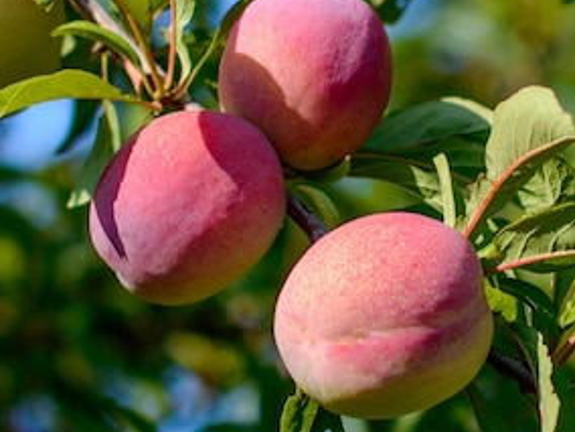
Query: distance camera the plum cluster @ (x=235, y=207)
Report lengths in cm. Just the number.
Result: 45.0
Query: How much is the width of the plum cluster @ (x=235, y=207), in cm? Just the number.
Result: 8.7
